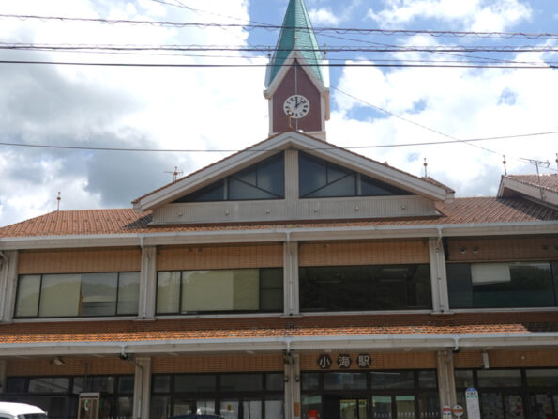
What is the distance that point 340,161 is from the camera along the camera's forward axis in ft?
77.4

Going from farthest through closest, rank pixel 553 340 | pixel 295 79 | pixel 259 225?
pixel 295 79 > pixel 259 225 > pixel 553 340

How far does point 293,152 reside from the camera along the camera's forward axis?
24.1 metres

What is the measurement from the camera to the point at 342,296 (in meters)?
22.6

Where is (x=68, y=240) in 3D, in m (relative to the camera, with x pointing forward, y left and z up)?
(23.02, 6.95, -1.00)

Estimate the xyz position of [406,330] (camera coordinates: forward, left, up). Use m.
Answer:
(20.31, -3.78, -3.57)

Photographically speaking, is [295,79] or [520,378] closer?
[520,378]

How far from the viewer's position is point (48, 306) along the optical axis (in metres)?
23.6

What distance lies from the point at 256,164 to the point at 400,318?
289 inches

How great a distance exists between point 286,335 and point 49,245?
8850 mm

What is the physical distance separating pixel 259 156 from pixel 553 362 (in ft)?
38.4

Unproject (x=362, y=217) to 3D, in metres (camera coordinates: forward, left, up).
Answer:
(23.39, -2.86, -0.27)

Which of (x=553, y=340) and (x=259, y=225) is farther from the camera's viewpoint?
(x=259, y=225)

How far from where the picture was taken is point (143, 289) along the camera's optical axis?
23032 millimetres

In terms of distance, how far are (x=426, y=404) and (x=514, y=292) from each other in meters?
4.64

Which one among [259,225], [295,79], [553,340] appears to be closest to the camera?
[553,340]

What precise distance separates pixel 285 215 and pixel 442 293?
5.84 m

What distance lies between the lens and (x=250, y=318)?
22310 millimetres

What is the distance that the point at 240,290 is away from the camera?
23003 millimetres

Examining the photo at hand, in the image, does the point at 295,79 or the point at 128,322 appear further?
the point at 295,79

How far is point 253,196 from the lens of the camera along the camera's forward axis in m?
24.1

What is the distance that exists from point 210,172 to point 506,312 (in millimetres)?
10887

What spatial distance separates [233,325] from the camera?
71.4ft
